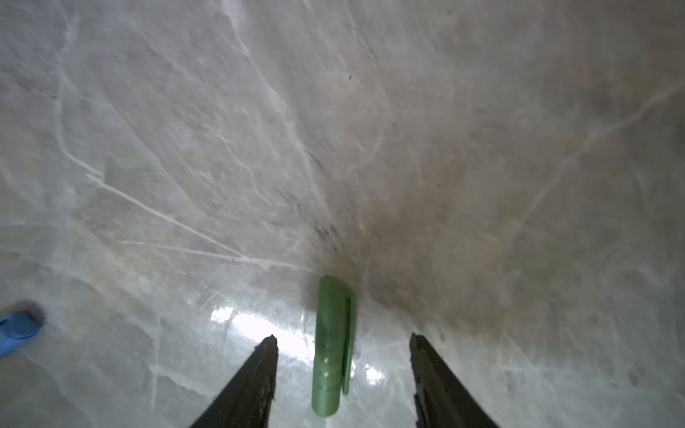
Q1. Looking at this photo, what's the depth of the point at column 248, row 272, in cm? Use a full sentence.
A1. Measured from the camera, the point at column 248, row 272 is 11.5 centimeters away.

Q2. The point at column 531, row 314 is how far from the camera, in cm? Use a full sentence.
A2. Along the camera's viewing axis, the point at column 531, row 314 is 10.5 centimeters out.

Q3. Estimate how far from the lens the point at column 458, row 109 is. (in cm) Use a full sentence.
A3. The distance from the camera to the point at column 458, row 109 is 9.8 centimeters.

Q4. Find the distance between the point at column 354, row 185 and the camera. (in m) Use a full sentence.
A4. The estimated depth of the point at column 354, row 185 from the camera is 0.106 meters.

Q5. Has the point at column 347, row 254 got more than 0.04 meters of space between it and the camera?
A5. yes

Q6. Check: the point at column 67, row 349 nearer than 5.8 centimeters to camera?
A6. no

